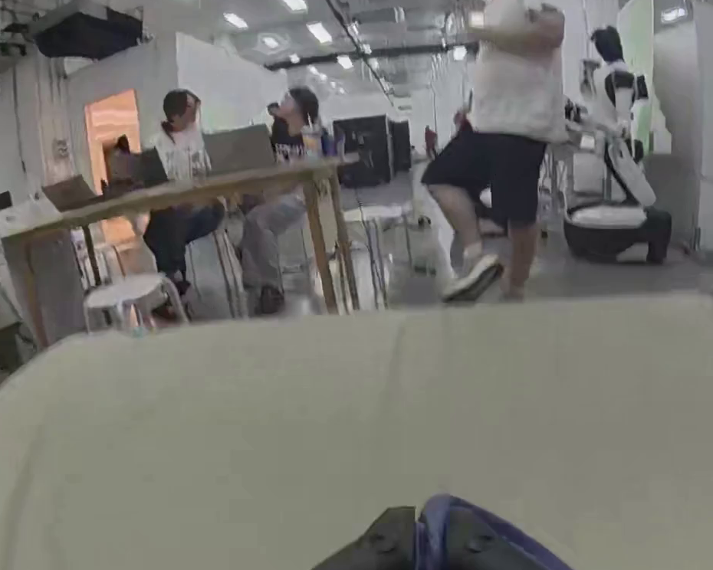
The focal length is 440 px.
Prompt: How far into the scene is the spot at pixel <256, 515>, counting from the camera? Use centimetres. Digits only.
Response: 38.2

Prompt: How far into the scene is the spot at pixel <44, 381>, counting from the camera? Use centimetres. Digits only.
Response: 73.7

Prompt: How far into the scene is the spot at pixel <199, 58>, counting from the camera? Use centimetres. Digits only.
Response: 627.5

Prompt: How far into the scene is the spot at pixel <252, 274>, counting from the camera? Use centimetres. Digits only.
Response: 240.1

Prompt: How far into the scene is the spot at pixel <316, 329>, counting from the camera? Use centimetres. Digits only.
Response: 80.0

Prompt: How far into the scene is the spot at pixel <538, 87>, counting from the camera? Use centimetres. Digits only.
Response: 144.8

